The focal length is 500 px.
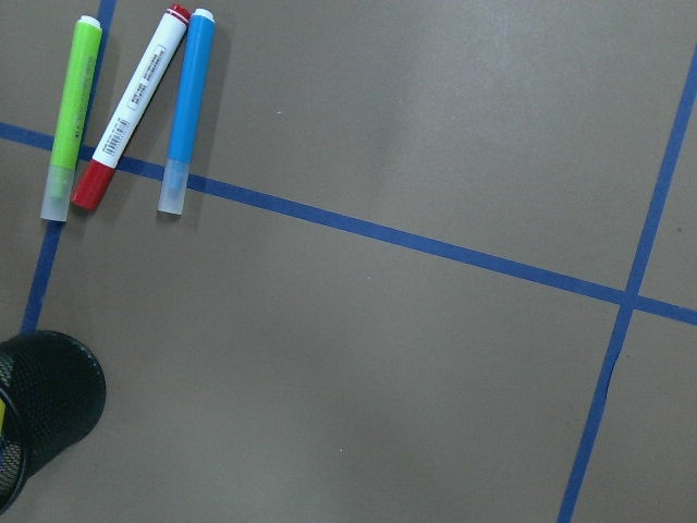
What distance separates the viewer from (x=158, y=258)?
0.338 metres

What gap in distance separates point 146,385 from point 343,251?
162 millimetres

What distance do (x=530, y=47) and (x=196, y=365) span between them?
1.031ft

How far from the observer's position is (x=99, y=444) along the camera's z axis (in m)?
0.342

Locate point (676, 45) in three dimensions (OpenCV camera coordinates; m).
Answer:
(0.227, -0.148, 0.345)

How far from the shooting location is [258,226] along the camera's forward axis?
0.340 meters

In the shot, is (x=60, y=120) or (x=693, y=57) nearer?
(x=60, y=120)

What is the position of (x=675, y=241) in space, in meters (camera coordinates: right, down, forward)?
(0.229, -0.013, 0.351)

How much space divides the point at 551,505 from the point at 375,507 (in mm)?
125

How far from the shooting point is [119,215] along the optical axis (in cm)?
33.7

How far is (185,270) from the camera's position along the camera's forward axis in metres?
0.339

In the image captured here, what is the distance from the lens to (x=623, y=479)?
35.6 cm

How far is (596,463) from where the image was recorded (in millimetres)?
355

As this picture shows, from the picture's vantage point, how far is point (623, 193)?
348 millimetres

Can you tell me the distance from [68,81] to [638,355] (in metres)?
0.426

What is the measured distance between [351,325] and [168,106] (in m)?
0.192

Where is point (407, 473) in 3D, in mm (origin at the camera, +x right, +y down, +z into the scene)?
(41, 149, 350)

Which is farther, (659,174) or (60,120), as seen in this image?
(659,174)

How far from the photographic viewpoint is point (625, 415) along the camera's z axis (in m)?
0.355

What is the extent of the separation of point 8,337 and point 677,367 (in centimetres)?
46.3
